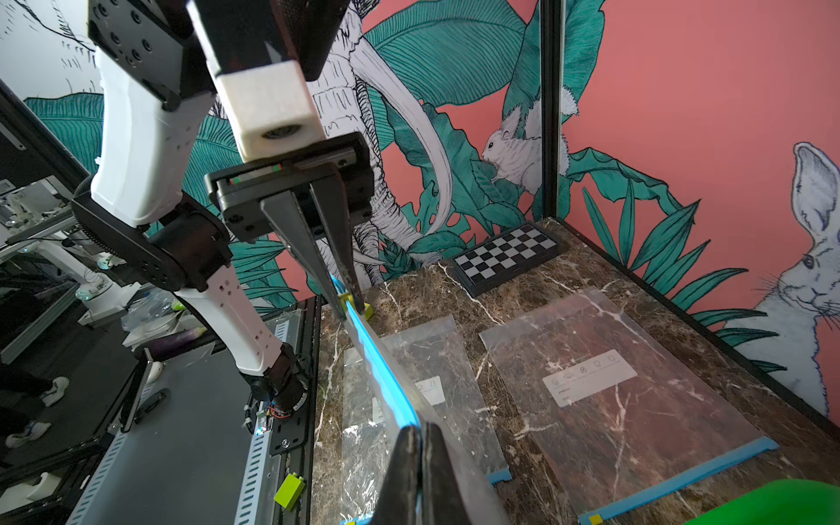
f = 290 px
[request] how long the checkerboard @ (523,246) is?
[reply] 24.7 cm
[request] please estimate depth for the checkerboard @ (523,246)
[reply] 72.7 cm
